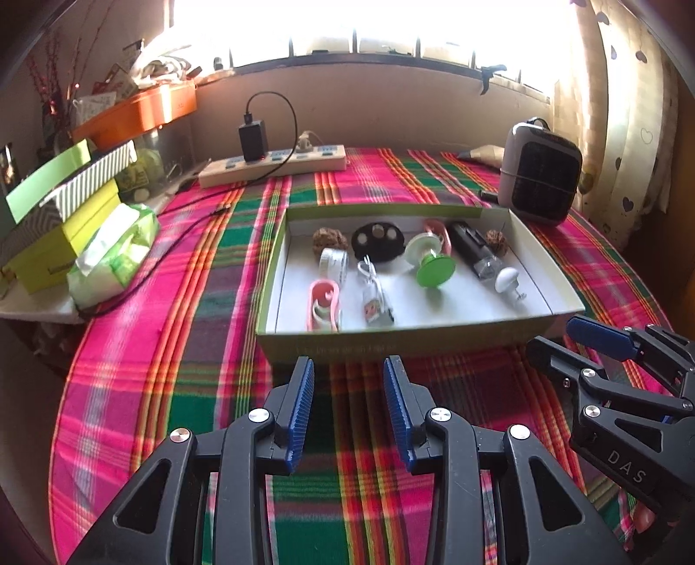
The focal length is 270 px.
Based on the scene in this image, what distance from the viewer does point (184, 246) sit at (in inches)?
10.52

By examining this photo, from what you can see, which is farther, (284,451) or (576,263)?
(576,263)

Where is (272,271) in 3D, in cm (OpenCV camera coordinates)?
(-5.4, -1.7, 18.8)

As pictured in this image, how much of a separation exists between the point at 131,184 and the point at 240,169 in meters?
0.266

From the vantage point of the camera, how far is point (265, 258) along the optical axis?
245mm

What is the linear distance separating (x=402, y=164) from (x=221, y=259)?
353 mm

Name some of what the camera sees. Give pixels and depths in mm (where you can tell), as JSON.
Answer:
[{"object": "pink clip", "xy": [322, 304], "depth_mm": 188}, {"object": "white cable", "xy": [374, 291]}, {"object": "shallow box", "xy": [278, 243], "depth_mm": 211}]

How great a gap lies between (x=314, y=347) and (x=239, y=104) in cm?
59.0

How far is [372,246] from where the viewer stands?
8.83 inches

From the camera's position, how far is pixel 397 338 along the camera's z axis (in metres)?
0.148

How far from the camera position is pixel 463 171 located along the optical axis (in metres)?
0.430

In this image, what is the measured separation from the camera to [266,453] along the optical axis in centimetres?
6.5

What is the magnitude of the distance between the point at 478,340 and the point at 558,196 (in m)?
0.271

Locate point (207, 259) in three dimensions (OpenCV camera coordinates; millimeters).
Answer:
(-144, -38, 249)

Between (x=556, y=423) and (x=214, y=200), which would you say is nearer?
(x=556, y=423)

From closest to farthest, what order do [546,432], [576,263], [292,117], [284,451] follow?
1. [284,451]
2. [546,432]
3. [576,263]
4. [292,117]

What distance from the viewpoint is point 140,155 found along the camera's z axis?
1.132ft

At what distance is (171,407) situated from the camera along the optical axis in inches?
5.67
